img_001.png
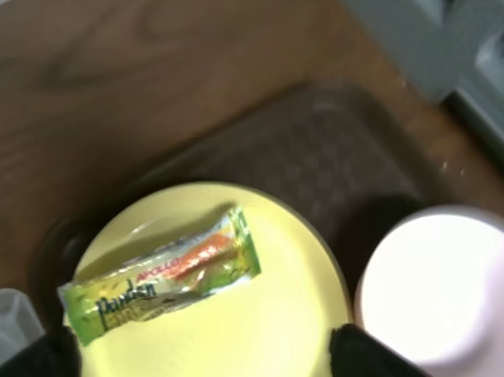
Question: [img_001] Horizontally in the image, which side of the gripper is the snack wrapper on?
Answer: Left.

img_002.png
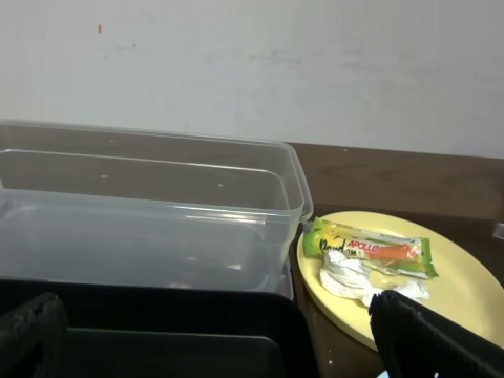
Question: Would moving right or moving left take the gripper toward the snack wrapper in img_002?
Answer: Right.

